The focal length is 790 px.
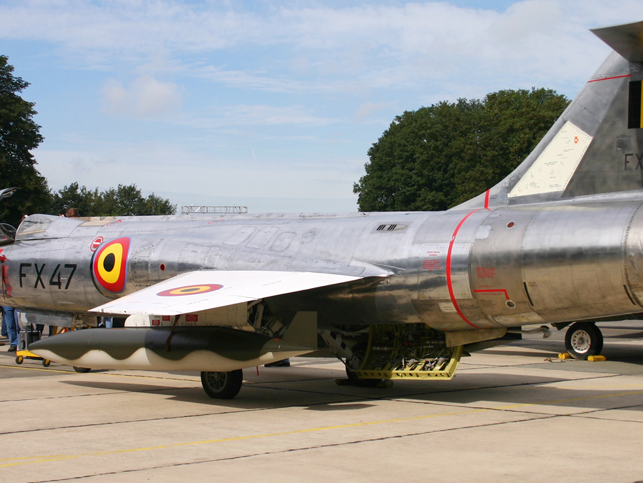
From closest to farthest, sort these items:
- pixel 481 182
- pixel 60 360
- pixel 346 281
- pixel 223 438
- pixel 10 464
pixel 10 464, pixel 223 438, pixel 346 281, pixel 60 360, pixel 481 182

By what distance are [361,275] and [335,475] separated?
3.81 m

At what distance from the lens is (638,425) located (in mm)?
8527

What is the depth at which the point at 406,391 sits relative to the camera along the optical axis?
37.5 feet

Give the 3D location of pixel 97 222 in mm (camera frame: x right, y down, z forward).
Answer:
(-3745, -313, 13366)

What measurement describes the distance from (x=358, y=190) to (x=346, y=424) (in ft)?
205

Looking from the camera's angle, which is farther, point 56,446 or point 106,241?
point 106,241

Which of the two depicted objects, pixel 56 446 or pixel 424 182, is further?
pixel 424 182

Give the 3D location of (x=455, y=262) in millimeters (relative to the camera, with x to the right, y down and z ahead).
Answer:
(1603, 247, 9425)

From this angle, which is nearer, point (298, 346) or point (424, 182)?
point (298, 346)

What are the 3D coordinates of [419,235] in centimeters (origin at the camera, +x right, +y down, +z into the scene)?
(124, -7, 997)

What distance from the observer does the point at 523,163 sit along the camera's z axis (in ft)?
34.8

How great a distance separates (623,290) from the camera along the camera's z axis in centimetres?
832

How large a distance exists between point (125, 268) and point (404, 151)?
56.3 meters

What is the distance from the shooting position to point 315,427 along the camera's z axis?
28.0 feet

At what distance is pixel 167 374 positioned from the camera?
13.7 metres

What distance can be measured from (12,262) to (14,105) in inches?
1586

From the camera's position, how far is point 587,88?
9.85m

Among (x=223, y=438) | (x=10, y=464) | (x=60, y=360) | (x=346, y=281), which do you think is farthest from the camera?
(x=60, y=360)

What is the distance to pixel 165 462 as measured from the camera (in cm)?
688

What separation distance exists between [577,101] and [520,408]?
3944 millimetres

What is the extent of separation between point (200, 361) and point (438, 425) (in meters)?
3.17

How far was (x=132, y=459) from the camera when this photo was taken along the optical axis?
7.02 metres
